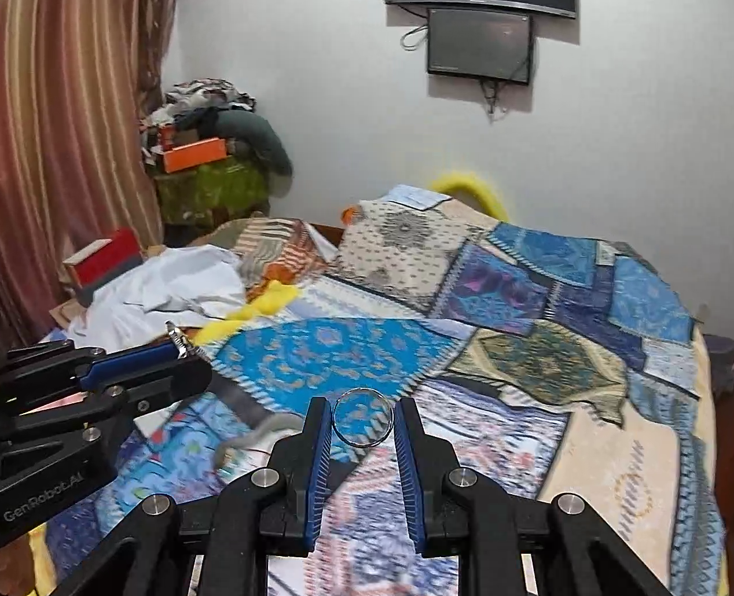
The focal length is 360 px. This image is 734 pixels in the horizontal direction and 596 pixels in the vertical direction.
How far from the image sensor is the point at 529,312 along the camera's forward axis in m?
0.588

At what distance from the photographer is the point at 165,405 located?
0.130m

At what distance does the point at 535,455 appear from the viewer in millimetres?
262

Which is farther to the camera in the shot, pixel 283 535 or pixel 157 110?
pixel 157 110

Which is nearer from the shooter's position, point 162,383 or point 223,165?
point 162,383

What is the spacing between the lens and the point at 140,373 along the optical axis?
0.127 metres

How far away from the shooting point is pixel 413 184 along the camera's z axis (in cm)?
151.2

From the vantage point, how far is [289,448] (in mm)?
86

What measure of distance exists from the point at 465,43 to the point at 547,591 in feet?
4.726

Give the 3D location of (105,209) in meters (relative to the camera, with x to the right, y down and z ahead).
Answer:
(-1.310, -0.475, 1.411)

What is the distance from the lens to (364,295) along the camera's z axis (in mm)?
638

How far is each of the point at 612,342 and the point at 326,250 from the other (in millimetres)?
816

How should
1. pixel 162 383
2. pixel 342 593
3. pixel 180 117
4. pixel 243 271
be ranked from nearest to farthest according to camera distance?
1. pixel 162 383
2. pixel 342 593
3. pixel 243 271
4. pixel 180 117

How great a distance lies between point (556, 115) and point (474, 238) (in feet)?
2.814

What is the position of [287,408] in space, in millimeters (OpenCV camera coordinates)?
(-82, 114, 353)

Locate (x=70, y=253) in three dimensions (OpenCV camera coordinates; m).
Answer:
(-1.445, -0.252, 1.301)

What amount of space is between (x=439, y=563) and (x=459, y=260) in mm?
544

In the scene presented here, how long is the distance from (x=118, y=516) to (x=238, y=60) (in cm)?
200.3

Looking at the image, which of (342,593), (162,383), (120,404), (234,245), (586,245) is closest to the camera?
(120,404)

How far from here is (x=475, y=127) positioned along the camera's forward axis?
49.78 inches

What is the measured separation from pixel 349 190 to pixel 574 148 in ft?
3.388

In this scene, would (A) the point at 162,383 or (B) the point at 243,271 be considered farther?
(B) the point at 243,271

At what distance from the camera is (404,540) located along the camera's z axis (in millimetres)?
208
